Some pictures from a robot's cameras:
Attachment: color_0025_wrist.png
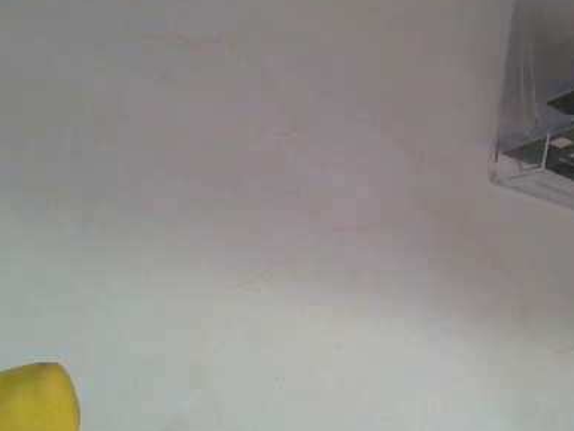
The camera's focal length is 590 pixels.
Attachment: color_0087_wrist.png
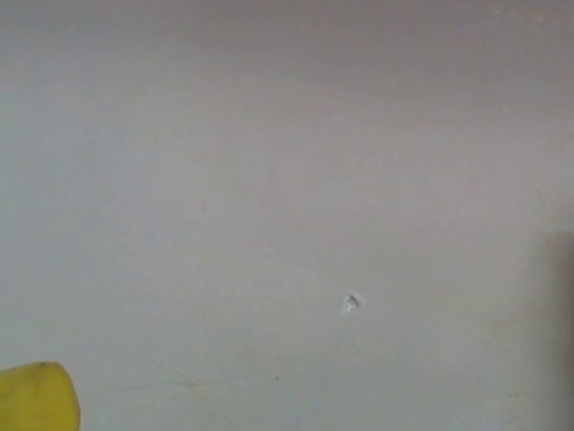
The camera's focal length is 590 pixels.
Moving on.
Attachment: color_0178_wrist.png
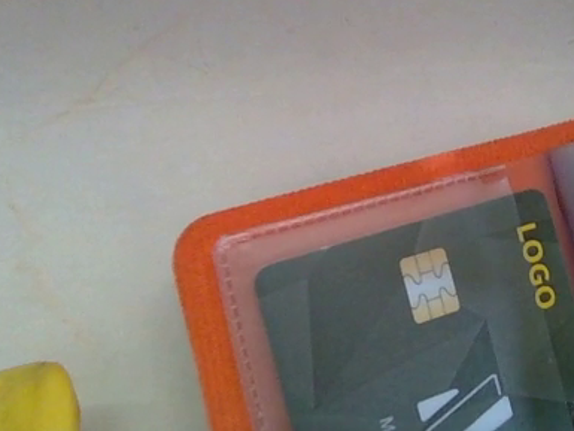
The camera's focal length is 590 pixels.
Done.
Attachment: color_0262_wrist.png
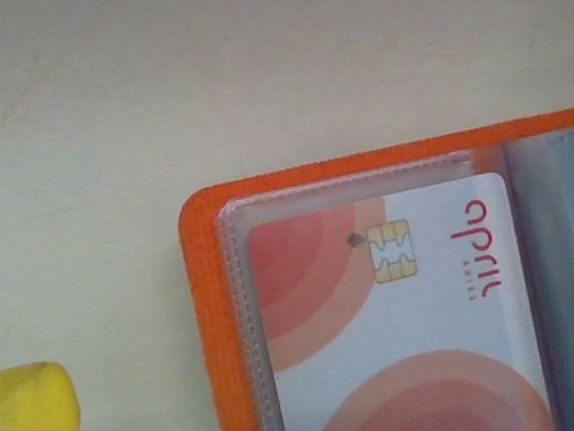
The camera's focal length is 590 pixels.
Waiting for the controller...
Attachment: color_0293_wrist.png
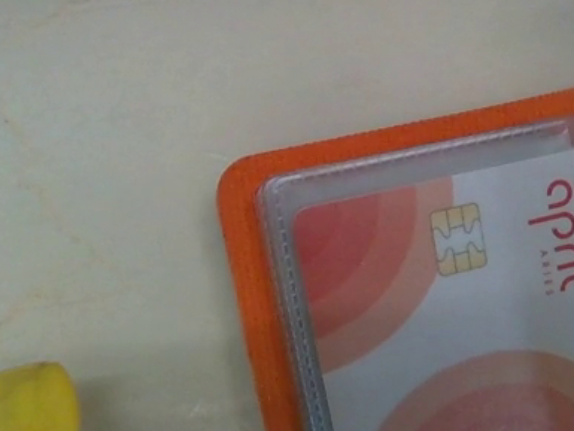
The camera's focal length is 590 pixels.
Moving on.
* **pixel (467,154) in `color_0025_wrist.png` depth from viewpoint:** 27.8 centimeters.
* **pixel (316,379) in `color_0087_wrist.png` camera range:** 16.2 centimeters.
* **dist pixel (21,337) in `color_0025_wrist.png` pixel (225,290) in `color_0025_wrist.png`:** 6.6 centimeters.
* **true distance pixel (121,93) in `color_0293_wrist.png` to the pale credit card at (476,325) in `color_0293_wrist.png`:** 7.8 centimeters.
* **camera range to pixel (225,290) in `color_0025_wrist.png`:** 22.0 centimeters.
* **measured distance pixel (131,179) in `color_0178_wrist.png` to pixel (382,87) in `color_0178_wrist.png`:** 5.3 centimeters.
